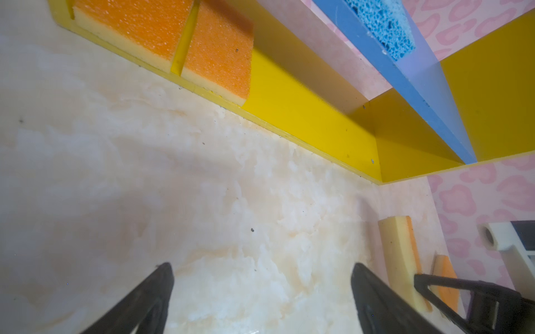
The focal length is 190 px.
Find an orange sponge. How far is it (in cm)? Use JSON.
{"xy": [216, 67], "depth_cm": 19.1}
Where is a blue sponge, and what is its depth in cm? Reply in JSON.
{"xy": [381, 14], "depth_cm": 12.8}
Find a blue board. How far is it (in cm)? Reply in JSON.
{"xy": [415, 74], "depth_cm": 19.2}
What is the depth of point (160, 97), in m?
0.184
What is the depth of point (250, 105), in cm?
23.2
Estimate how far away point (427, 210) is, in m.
0.528
